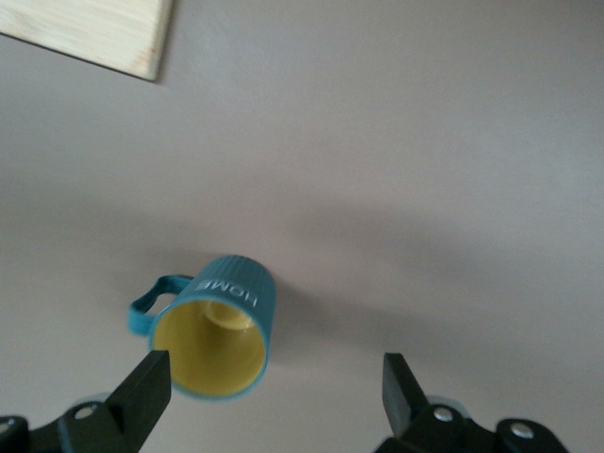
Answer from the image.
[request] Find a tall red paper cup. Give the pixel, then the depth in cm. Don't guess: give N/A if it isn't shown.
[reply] N/A
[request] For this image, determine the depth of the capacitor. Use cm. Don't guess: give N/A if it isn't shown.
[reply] N/A
